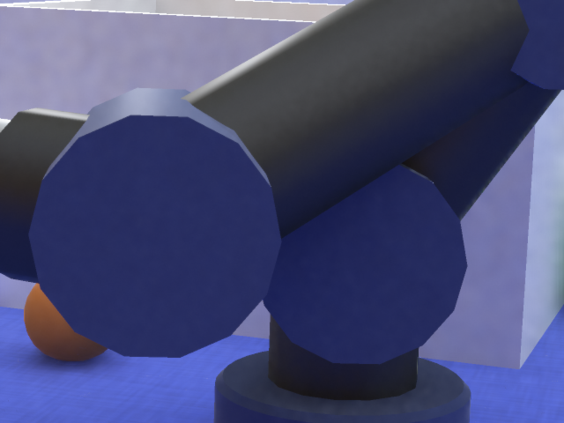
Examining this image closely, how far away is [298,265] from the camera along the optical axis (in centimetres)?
76.2

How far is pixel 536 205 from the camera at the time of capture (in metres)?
0.999

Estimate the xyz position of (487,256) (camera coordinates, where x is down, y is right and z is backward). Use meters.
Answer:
(0.029, 0.135, -0.988)

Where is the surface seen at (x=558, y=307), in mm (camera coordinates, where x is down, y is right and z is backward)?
(74, 211, -1151)

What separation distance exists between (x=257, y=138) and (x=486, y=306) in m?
0.354

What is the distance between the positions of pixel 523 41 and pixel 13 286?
1.629ft

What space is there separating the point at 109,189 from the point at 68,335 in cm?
32.3

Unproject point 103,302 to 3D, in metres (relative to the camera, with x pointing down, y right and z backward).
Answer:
(0.039, -0.077, -0.651)

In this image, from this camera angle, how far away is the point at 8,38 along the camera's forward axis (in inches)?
42.32

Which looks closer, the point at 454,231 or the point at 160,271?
the point at 160,271

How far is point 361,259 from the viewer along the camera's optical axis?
30.09 inches

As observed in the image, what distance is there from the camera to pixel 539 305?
1.056 metres

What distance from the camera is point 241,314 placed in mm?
656

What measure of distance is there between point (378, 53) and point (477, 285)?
0.314 meters

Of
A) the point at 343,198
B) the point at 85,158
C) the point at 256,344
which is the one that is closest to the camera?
the point at 85,158

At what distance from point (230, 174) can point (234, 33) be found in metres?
0.389

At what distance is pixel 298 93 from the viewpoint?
69.8 centimetres

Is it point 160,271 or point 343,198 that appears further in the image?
point 343,198

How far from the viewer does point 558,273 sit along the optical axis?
3.720ft

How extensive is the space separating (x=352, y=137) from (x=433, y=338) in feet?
1.095

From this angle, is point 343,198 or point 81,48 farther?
point 81,48

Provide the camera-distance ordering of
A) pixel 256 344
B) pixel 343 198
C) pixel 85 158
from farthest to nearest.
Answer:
pixel 256 344
pixel 343 198
pixel 85 158

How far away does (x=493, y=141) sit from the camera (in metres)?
0.782
